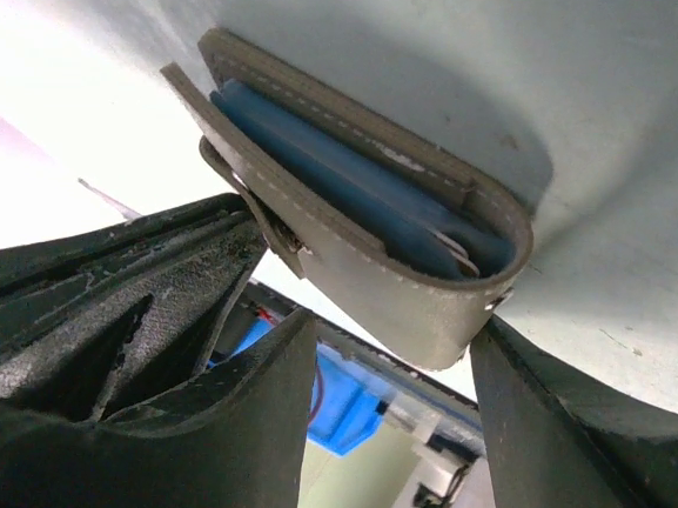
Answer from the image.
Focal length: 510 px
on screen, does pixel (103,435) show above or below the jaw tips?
Below.
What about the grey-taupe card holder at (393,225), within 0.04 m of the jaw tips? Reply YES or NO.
NO.
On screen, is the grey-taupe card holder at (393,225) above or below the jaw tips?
Above.
